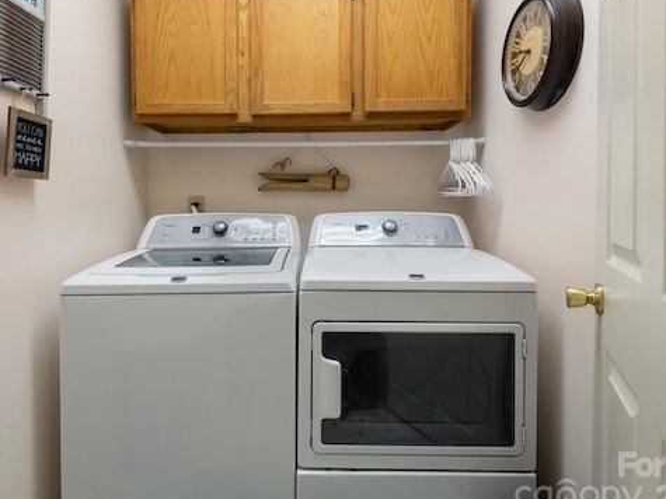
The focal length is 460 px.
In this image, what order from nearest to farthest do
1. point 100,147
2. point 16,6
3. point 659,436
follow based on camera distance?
point 659,436 → point 16,6 → point 100,147

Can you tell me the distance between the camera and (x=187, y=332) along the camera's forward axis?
4.46 feet

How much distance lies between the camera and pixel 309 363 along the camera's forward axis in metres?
1.38

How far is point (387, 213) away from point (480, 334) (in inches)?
32.6

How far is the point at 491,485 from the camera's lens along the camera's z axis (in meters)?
1.41

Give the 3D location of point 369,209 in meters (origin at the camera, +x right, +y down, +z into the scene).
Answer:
(0.19, -0.21, 2.41)

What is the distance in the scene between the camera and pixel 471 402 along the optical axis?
1425mm

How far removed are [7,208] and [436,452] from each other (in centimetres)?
145

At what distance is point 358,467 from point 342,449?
0.08 metres

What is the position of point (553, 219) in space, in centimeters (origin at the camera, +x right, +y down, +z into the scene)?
(70, -10, 151)

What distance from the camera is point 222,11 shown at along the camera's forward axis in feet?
6.39

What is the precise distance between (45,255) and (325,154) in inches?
54.6

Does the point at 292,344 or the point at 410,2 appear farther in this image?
the point at 410,2

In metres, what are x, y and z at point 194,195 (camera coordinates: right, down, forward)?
(-0.74, -0.29, 2.40)

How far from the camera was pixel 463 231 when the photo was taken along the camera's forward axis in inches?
80.6

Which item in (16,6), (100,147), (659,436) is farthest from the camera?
(100,147)

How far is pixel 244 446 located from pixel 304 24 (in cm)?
167

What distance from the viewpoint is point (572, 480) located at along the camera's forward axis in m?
1.43

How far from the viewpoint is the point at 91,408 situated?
137cm

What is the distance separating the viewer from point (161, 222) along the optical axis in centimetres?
203

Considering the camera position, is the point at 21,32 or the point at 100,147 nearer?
the point at 21,32

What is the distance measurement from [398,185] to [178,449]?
1606 mm
